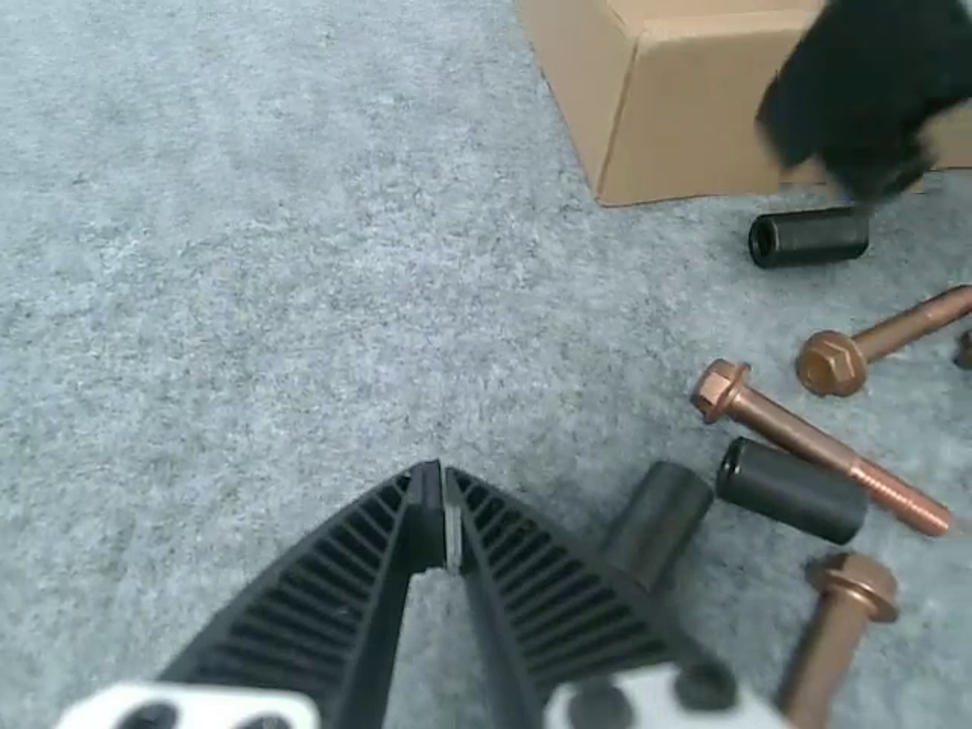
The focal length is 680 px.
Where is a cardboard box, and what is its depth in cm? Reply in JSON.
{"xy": [659, 82], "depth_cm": 20.7}
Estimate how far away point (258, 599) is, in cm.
9.0
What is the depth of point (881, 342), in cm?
21.0
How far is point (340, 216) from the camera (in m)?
0.24
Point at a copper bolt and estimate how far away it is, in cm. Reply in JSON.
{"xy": [723, 394], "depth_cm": 19.5}
